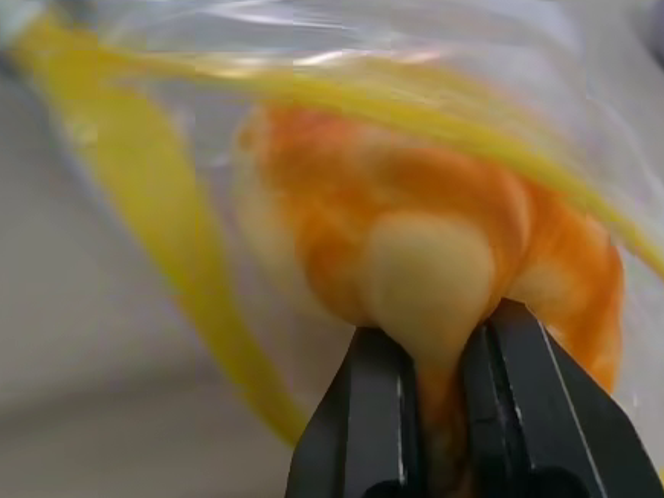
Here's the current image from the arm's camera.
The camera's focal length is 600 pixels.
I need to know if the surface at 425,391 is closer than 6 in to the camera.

yes

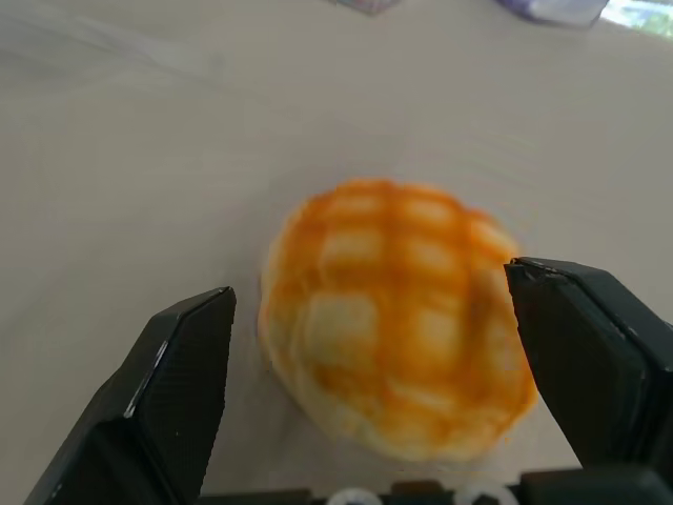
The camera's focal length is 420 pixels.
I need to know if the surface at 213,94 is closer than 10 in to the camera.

yes

